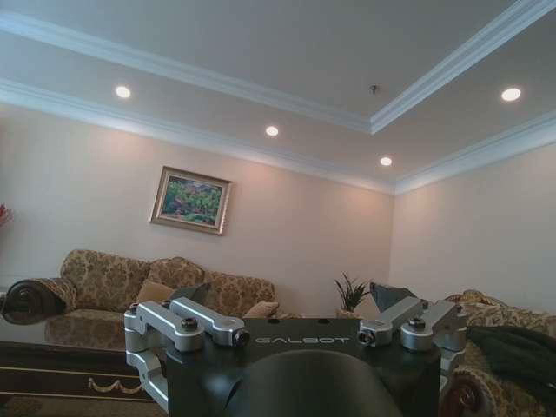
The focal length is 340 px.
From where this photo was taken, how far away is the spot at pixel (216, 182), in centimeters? 387.9
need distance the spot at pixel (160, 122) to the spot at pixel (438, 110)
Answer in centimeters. 281.6
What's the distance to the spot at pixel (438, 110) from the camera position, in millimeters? 2855
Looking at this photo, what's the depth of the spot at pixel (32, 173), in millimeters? 3378
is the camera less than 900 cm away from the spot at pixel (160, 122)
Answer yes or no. yes
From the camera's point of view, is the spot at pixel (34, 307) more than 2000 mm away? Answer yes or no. yes
